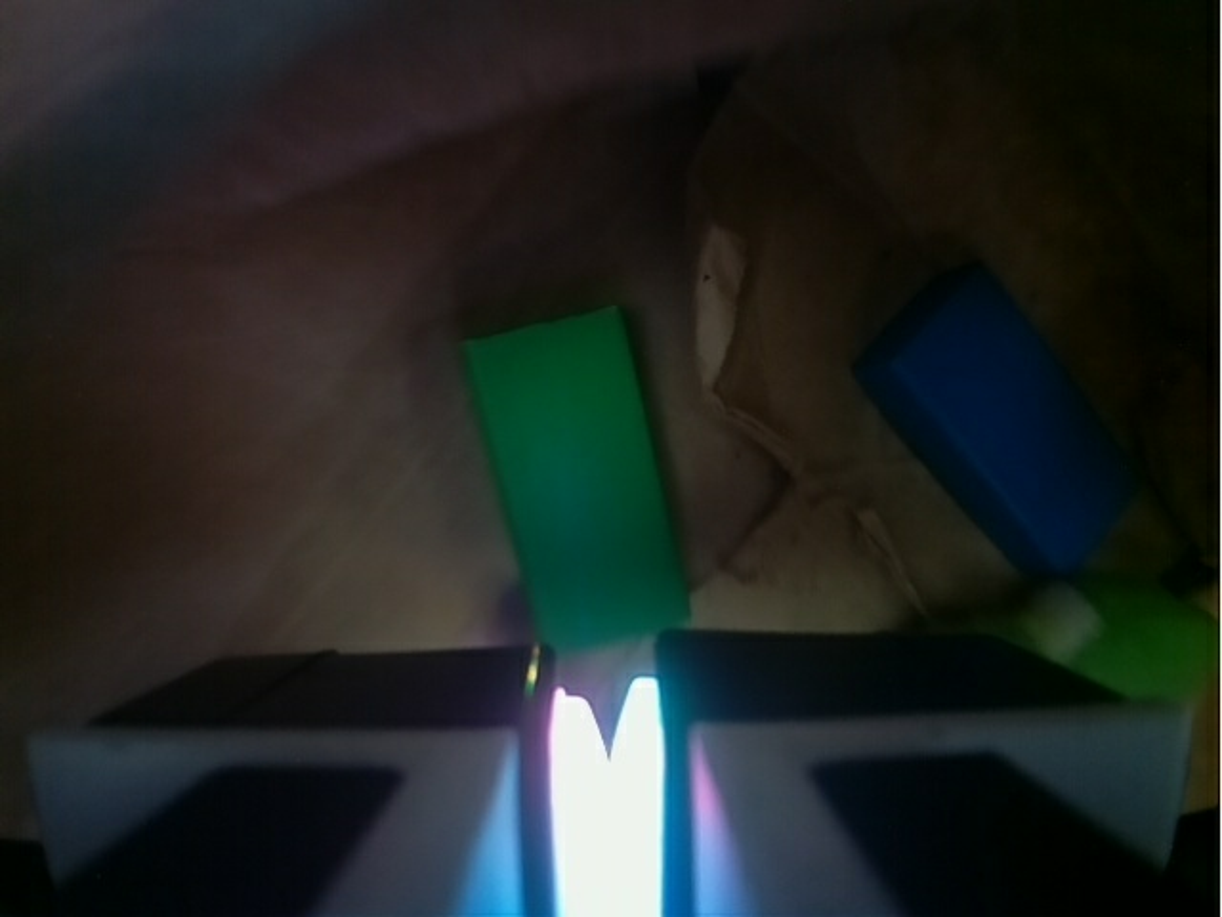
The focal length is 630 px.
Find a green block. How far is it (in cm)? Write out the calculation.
Pixel: (554, 383)
Edges: (540, 323), (615, 638)
Apparent size = √((615 − 540)² + (638 − 323)²) = 324 px
Real size ≈ 5.0 cm
Depth = focal length × real size ÷ apparent size = 630 × 5.0 ÷ 324 = 9.7 cm
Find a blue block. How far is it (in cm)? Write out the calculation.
Pixel: (961, 373)
Edges: (940, 479), (1068, 376)
Apparent size = √((1068 − 940)² + (479 − 376)²) = 164 px
Real size ≈ 2.8 cm
Depth = focal length × real size ÷ apparent size = 630 × 2.8 ÷ 164 = 10.8 cm
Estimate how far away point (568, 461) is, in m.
0.096
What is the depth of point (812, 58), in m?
0.095
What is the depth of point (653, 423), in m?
0.109
